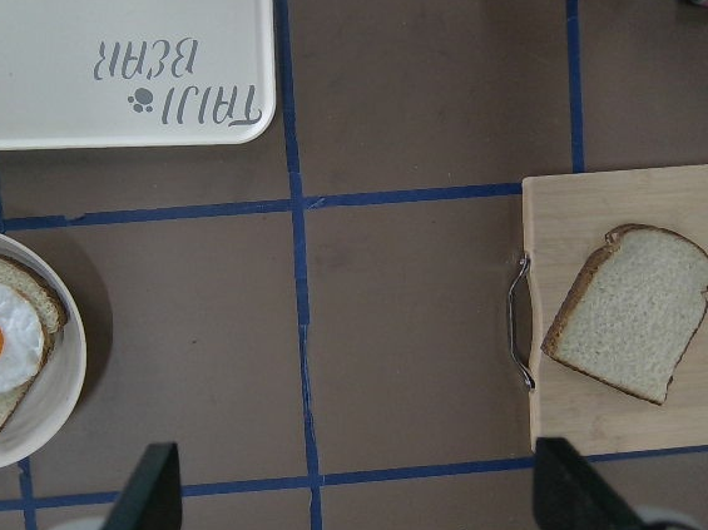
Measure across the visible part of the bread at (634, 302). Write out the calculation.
Physical size ≈ 13.1 cm
Edges: (599, 379), (669, 230)
Apparent size = √((669 - 599)² + (379 - 230)²) = 165 px
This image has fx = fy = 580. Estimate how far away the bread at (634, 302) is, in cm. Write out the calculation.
Distance = focal length · physical size / apparent size = 580 · 13.1 / 165 = 46.0 cm
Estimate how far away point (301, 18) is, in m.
0.468
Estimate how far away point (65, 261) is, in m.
0.479
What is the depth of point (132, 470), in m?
0.494
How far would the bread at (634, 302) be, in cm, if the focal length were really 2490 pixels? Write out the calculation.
Distance = focal length · physical size / apparent size = 2490 · 13.1 / 165 = 197.7 cm
